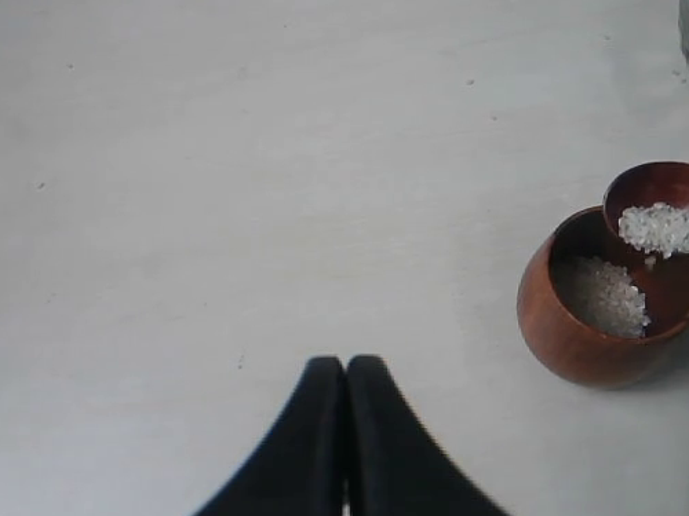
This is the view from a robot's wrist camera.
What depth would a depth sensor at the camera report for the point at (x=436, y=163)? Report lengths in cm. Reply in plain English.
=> The camera is separated from the point at (x=436, y=163) by 42.3 cm.
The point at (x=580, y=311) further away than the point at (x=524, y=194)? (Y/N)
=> N.
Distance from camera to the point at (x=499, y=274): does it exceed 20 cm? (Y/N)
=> Y.
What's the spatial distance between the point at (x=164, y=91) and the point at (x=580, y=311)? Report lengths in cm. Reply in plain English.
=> Between the point at (x=164, y=91) and the point at (x=580, y=311), the distance is 30.5 cm.
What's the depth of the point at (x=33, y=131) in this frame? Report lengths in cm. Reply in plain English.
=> The point at (x=33, y=131) has a depth from the camera of 45.7 cm.
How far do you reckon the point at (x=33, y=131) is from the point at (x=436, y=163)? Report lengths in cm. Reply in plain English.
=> The point at (x=33, y=131) and the point at (x=436, y=163) are 27.1 cm apart.
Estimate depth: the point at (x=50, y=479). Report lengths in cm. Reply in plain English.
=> Looking through the camera, the point at (x=50, y=479) is about 35.7 cm away.
